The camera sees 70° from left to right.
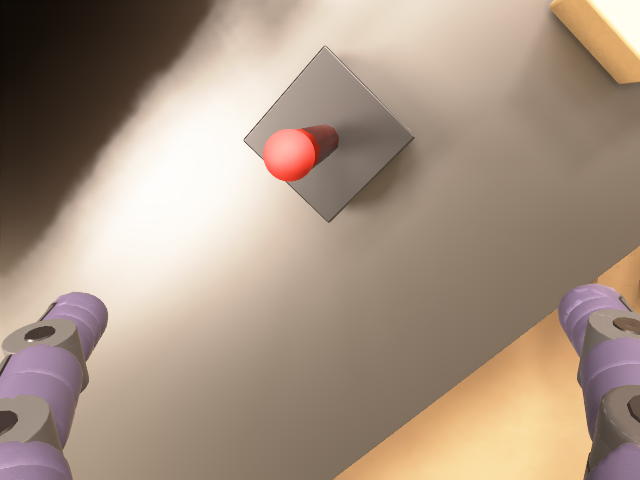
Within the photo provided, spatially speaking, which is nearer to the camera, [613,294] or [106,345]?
[613,294]

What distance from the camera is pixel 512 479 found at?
141.4 centimetres

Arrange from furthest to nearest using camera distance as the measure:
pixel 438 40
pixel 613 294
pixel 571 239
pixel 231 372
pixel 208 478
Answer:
pixel 208 478 → pixel 231 372 → pixel 571 239 → pixel 438 40 → pixel 613 294

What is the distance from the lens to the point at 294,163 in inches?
8.21

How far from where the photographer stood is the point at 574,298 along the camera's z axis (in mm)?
126

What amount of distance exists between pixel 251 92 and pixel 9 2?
0.246 metres

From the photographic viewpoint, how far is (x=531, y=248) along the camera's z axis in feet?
1.400

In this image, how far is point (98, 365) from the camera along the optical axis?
0.529m

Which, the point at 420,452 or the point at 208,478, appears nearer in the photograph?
the point at 208,478

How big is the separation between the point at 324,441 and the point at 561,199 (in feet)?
1.166

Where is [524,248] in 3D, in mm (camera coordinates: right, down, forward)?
(192, 8, 428)

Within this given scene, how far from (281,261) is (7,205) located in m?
0.303

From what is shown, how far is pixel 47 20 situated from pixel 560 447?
158.6cm

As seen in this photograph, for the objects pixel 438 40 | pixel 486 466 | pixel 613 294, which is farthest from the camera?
pixel 486 466

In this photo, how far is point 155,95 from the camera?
43.5 cm

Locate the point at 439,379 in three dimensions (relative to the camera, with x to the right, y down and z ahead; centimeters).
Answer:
(12.5, 14.6, 47.5)

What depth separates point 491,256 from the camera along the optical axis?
434 mm

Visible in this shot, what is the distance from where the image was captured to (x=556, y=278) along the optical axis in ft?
1.414

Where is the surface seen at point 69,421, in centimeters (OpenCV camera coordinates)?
(-5.2, 3.8, 9.4)

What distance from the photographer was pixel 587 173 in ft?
1.321

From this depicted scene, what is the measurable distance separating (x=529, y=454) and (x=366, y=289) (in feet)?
4.103

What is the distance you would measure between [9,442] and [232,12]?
0.407m

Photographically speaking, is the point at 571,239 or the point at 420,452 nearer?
the point at 571,239
